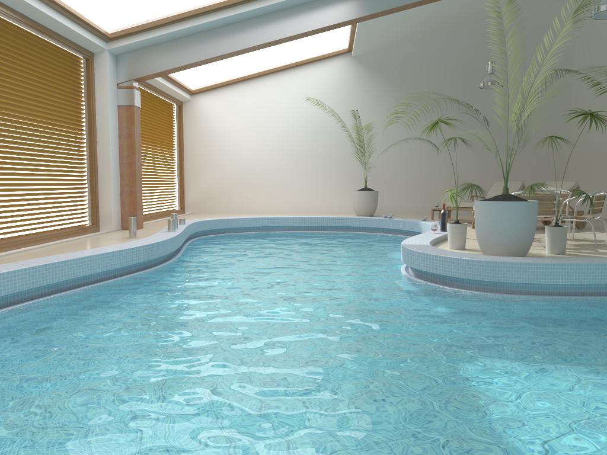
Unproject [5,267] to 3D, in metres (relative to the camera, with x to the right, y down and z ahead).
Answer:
(-2.68, 0.36, 4.74)

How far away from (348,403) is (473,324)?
1.82 m

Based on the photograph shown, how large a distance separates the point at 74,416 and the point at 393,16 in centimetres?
1052

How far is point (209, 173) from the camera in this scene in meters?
14.3

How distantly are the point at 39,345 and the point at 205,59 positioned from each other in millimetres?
6671

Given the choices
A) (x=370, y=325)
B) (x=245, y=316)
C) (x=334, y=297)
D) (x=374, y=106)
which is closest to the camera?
(x=370, y=325)

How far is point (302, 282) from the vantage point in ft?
19.0

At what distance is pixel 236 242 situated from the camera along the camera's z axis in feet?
32.1

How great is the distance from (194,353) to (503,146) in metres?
12.4

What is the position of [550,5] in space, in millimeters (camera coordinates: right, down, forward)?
(6317, -5695, 13450)

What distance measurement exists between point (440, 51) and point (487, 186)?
3.75 metres

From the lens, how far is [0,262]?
18.3 ft

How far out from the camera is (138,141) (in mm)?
9433

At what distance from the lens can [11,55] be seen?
692 centimetres

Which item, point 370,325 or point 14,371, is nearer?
point 14,371

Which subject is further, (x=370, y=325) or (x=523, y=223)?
(x=523, y=223)

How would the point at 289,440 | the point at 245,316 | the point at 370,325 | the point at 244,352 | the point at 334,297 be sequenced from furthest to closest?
the point at 334,297, the point at 245,316, the point at 370,325, the point at 244,352, the point at 289,440

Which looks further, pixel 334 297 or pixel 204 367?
pixel 334 297

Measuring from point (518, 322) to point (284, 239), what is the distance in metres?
6.51

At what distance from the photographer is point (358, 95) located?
13.9m

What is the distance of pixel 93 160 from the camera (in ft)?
29.0

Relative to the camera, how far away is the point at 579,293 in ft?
16.8

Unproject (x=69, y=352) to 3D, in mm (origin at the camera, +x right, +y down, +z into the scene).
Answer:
(-1519, 812, 3405)
